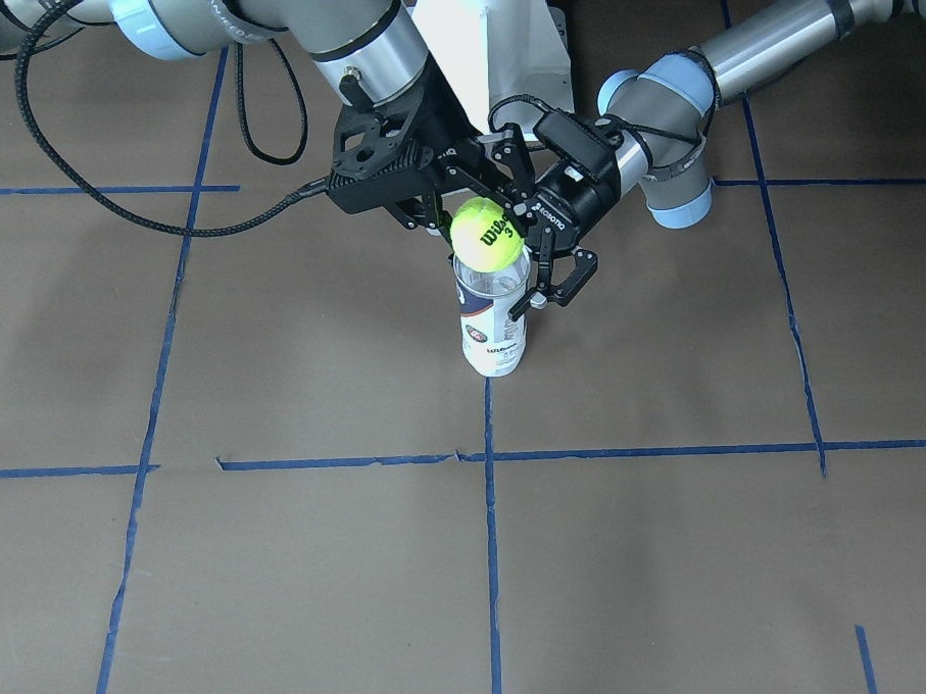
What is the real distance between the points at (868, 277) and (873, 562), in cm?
39.1
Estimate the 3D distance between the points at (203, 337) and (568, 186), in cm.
50.2
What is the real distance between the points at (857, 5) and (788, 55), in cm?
8.8
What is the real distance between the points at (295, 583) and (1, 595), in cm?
30.7
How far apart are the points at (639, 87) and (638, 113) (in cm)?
3.7
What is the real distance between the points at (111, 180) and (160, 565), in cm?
54.6
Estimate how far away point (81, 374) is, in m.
0.85
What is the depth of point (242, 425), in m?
0.84
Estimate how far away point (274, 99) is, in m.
1.04
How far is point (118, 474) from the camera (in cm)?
80.9
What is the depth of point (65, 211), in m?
0.95
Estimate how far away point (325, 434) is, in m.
0.84
